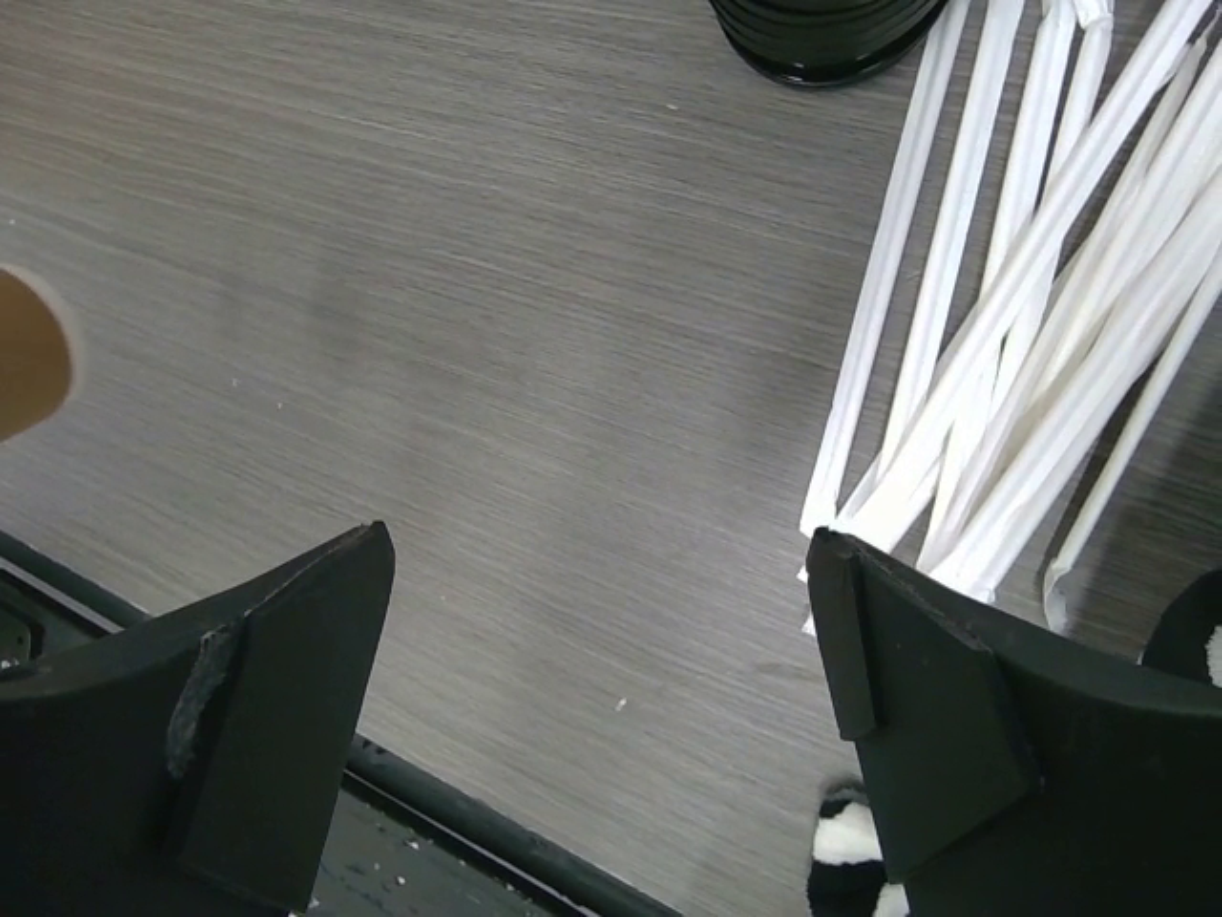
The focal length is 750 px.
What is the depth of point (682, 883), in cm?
37.8
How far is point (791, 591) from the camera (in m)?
0.336
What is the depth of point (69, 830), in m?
0.065
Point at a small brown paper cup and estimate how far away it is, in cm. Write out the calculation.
Location: (41, 339)
Edges: (41, 279), (41, 421)
Size in pixels = 421 - 279 = 142 px
True size ~ 5.3 cm
Depth = focal length * true size / size in pixels = 750 * 5.3 / 142 = 28.0 cm
